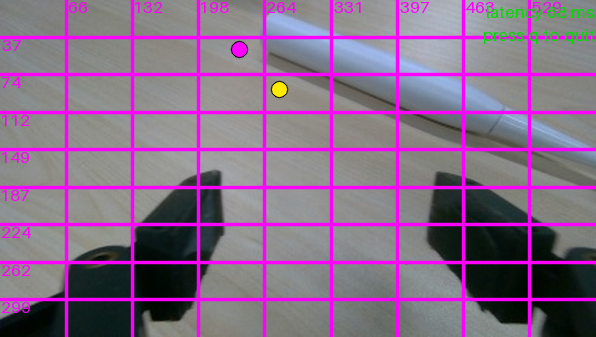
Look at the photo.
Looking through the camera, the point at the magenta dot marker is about 22.5 cm away.
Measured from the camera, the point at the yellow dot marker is 20.1 cm away.
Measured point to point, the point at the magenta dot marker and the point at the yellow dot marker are 5.2 cm apart.
